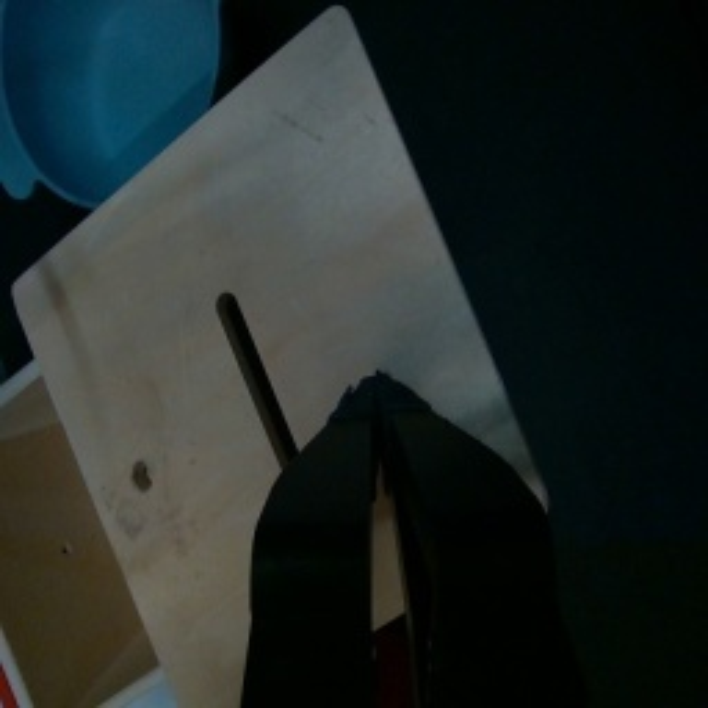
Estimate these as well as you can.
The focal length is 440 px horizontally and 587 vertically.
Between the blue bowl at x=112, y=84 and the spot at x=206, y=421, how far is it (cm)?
around 20 centimetres
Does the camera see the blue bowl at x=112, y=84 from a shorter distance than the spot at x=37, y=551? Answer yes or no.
no
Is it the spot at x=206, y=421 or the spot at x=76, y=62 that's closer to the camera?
the spot at x=206, y=421
